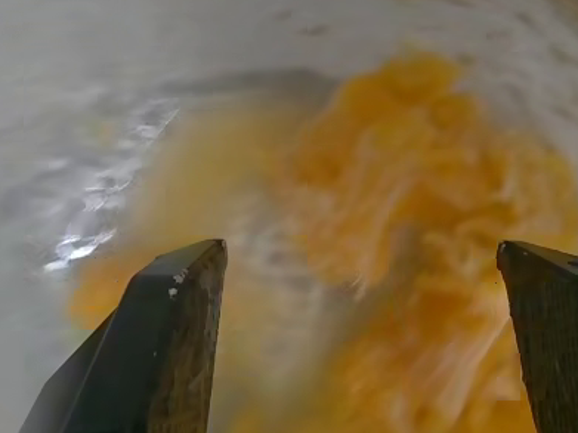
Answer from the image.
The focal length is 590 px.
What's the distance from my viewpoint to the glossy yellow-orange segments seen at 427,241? Roughly 13.2 cm from the viewpoint.
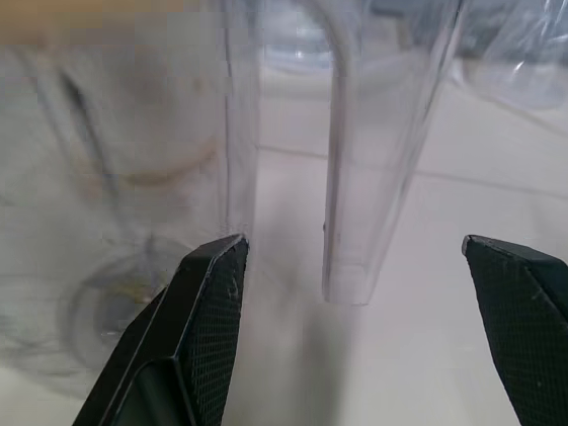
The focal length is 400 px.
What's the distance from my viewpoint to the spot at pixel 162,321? Roughly 6.3 cm from the viewpoint.
